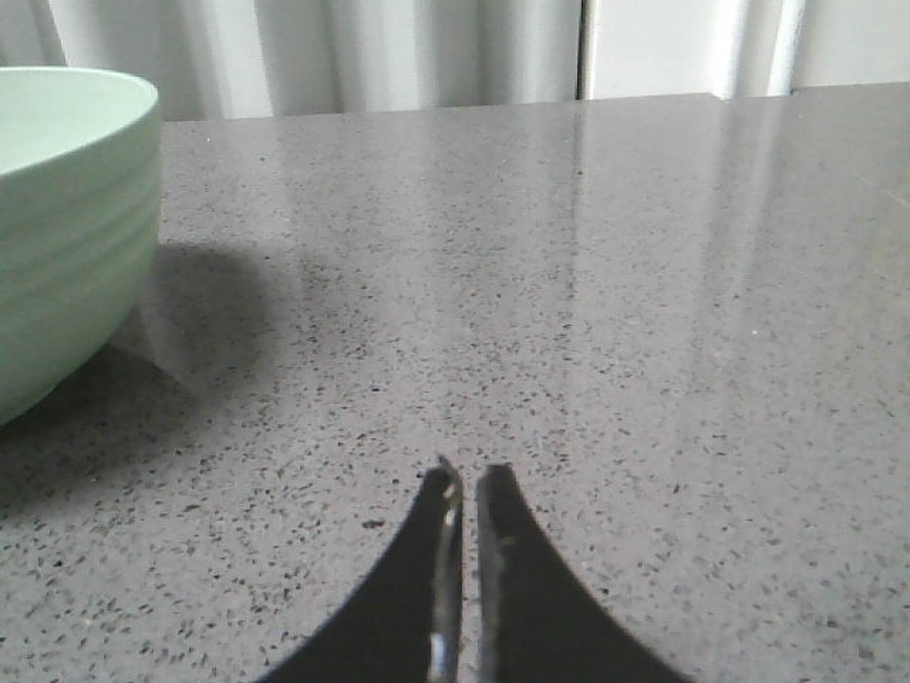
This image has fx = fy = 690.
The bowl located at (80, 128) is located 10.5 in from the end effector's fingertips.
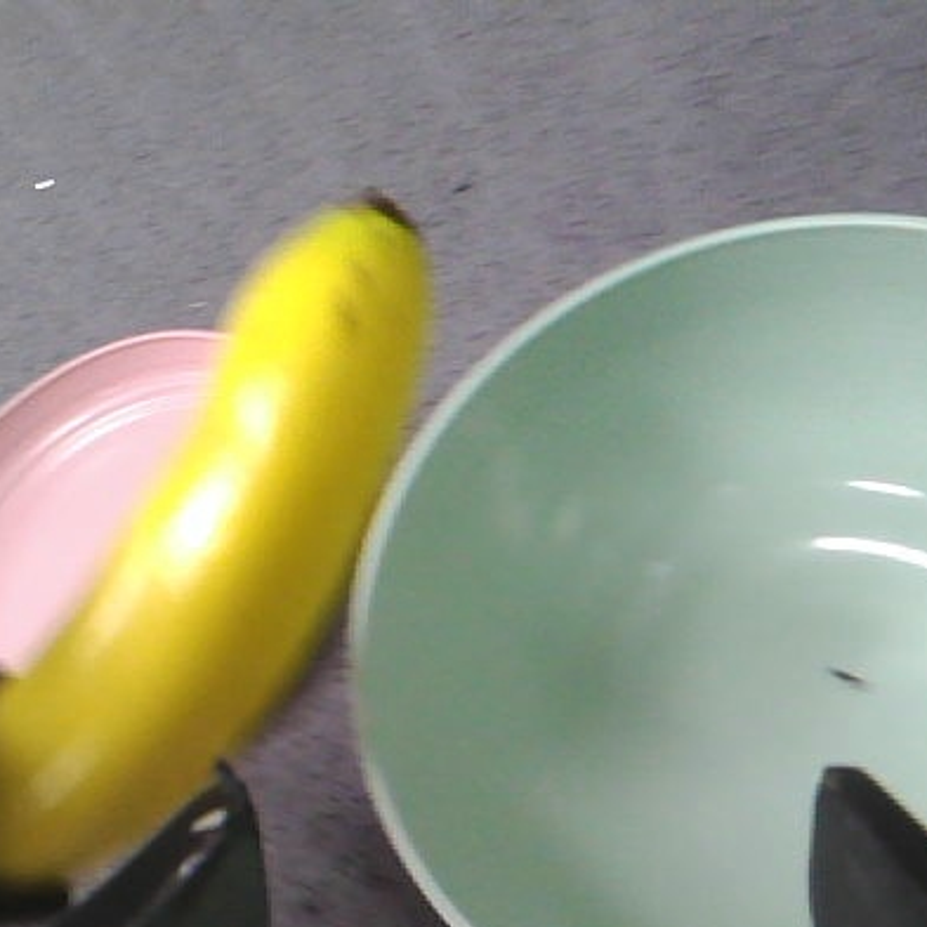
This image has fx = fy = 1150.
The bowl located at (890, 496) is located 9.2 in from the end effector's fingertips.
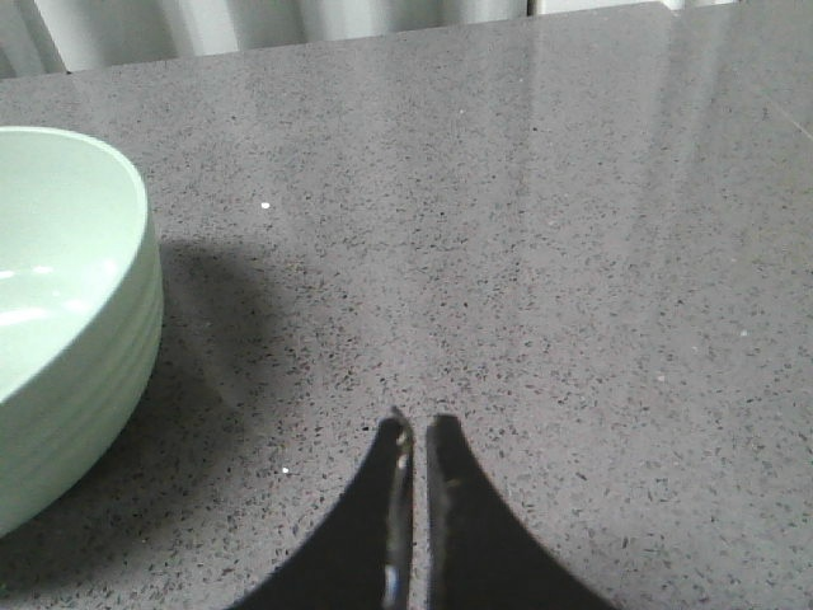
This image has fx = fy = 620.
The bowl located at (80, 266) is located 10.0 in from the end effector's fingertips.
